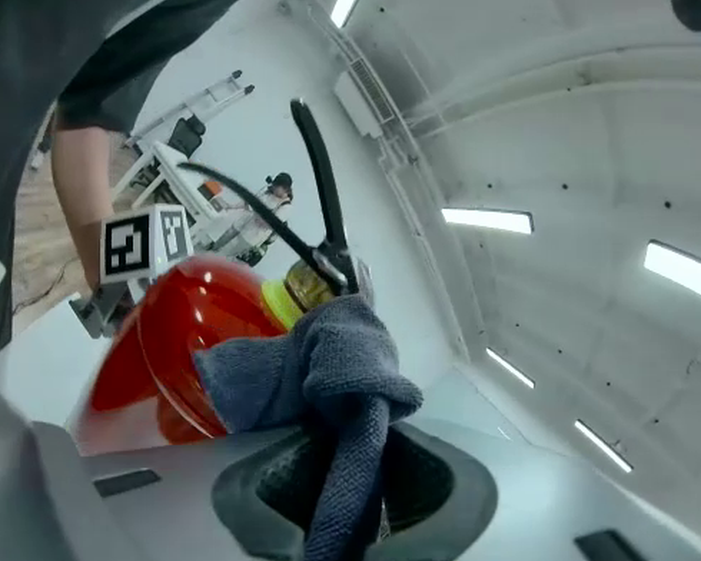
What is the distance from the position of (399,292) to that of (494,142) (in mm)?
2968

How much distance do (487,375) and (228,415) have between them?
19.563ft

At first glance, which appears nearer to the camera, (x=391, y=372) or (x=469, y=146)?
(x=391, y=372)

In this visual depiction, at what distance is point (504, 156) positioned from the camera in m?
2.134

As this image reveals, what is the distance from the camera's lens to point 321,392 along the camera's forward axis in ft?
0.255

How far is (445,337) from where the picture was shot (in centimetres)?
490.6

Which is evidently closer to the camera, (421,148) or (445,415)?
(421,148)

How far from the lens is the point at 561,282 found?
7.632ft

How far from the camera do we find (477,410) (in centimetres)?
388.7

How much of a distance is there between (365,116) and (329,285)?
3498mm

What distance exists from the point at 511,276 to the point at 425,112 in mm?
2982

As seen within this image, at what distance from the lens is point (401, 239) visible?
3915mm

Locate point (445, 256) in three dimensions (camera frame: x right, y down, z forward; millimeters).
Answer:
(1796, -472, 3894)

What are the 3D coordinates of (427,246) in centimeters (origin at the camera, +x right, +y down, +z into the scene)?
(131.2, -59.6, 360.1)

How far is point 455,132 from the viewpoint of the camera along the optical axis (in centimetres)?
251.3

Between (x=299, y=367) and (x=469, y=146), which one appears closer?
(x=299, y=367)

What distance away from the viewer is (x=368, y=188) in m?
3.508

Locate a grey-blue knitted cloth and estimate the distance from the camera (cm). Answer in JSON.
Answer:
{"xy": [319, 365], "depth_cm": 8.5}
